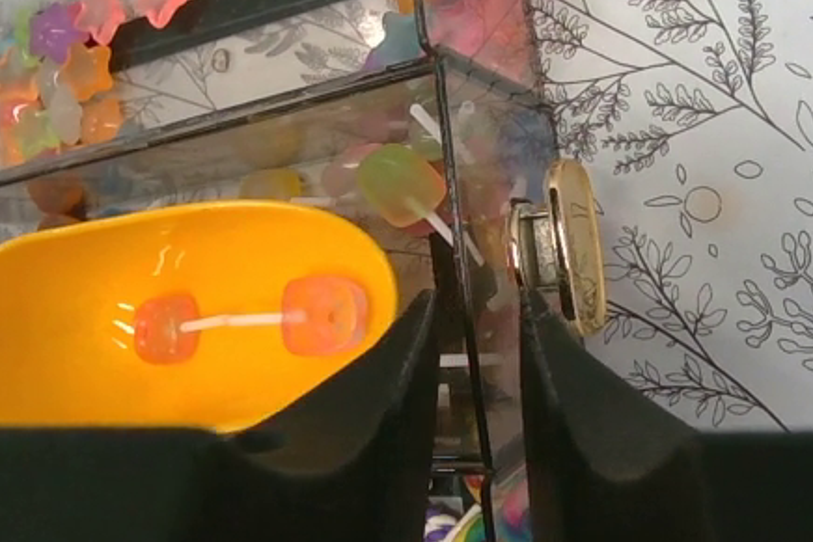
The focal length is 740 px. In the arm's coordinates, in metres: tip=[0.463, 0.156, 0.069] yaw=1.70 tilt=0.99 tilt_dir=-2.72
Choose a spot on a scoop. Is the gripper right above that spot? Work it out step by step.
Scoop: at (27, 343)
Spot straight below the gripper: (478, 305)
Gap right in the picture ≈ -0.128 m
Gap up in the picture ≈ -0.014 m
Picture right, in the arm's axes = (cos(yaw), sin(yaw)) = (cos(1.70), sin(1.70)) = (-0.129, 0.992)
Picture up, in the arm's axes = (-sin(yaw), cos(yaw)) = (-0.992, -0.129)
Move = gap right * picture right + gap up * picture up = -0.128 * (-0.129, 0.992) + (-0.014) * (-0.992, -0.129) = (0.030, -0.125) m
Target = tip + move = (0.463, 0.156) + (0.030, -0.125) = (0.493, 0.031) m
Distance to move = sqrt(0.030^2 + (-0.125)^2) = 0.129 m
Lined up (within 0.02 m)? 0.129 >= 0.02, so no
